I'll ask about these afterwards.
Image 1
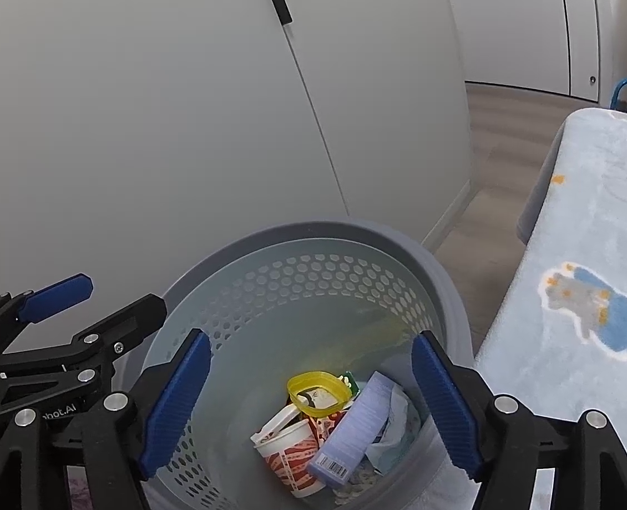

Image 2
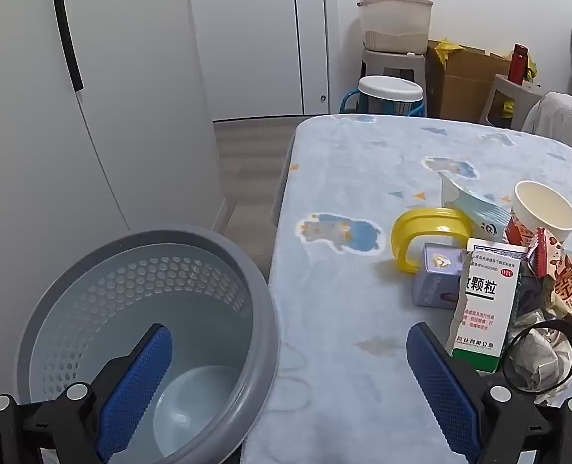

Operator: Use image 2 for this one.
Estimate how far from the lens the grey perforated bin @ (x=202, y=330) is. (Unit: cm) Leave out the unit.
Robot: 39.4
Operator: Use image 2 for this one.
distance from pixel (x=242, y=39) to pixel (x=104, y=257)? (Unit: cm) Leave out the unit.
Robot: 166.3
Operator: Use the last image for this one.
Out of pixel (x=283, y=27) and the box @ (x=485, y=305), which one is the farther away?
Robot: pixel (x=283, y=27)
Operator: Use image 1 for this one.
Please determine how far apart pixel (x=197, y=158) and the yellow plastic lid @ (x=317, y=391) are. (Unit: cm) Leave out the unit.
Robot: 31.7
